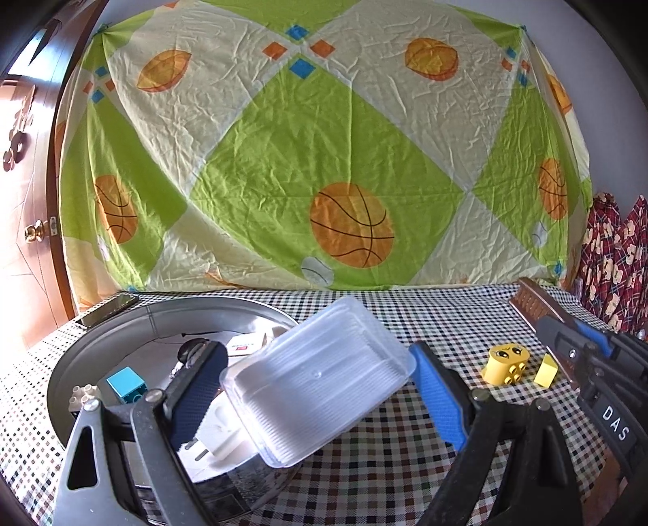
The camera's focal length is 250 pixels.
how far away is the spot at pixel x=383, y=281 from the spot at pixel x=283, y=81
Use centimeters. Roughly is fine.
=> 43 centimeters
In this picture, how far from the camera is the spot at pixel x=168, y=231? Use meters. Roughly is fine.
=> 0.44 meters
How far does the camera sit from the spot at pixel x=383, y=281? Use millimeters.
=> 485 millimeters
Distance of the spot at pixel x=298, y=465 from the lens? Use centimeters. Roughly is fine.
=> 14 centimeters
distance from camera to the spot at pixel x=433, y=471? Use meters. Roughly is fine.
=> 0.13 meters
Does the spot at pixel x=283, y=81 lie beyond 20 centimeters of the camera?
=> yes
